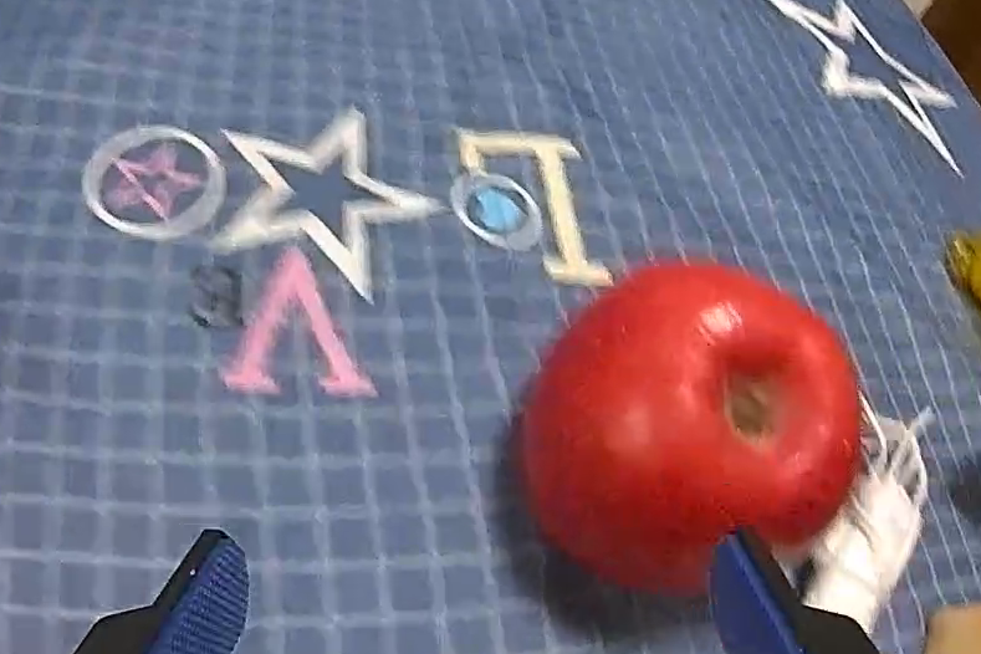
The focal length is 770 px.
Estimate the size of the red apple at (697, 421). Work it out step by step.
True span: about 7.0 cm
Endpoints: (612, 580), (771, 286)
Span in pixels = sqrt((771 - 612)^2 + (580 - 286)^2) = 334 px
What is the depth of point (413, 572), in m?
0.166
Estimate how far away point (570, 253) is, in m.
0.233
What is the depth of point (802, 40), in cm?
37.0
